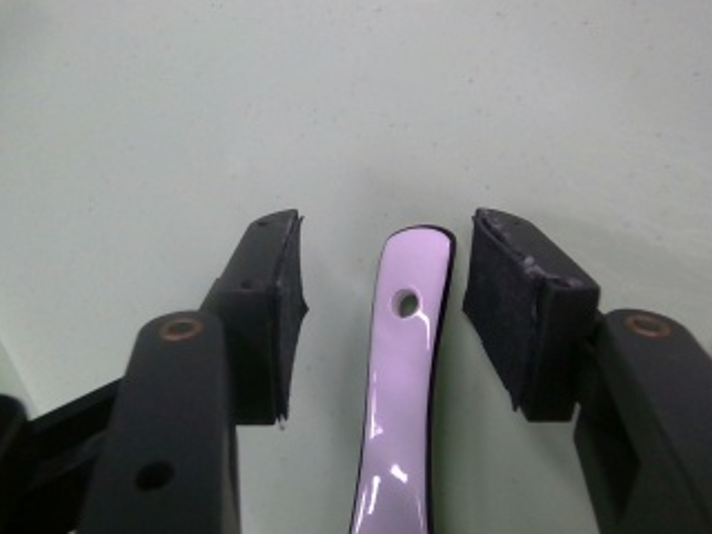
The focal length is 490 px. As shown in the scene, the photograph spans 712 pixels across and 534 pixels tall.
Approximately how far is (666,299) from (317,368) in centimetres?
7.8

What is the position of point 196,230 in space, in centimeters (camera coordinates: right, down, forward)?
(-4.9, -1.1, 14.8)

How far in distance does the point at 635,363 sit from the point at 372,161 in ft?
0.27

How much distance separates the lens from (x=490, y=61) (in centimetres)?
11.6

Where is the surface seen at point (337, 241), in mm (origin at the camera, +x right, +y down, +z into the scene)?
(-5, -7, 126)

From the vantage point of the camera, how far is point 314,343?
0.12 meters

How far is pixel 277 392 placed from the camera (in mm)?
78

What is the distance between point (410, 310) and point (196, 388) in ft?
0.19

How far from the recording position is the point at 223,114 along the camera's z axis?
15.2cm

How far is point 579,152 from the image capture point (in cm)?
10.3

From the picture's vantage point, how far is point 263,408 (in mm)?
78

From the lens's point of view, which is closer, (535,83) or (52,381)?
(535,83)

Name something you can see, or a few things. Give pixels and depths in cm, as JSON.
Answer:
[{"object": "white spoon", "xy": [394, 377], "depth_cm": 10.6}]

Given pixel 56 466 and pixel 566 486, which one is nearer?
pixel 56 466

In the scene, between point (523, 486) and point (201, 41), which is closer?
point (523, 486)

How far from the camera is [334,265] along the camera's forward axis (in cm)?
12.4

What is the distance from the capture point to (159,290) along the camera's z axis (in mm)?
151
